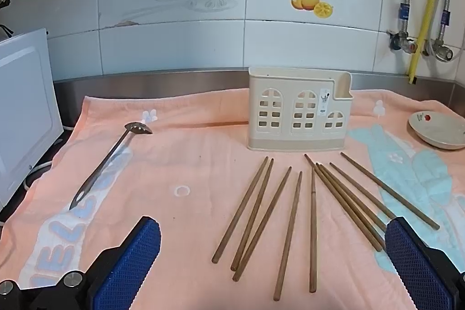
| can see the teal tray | no |
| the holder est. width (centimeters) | 19 |
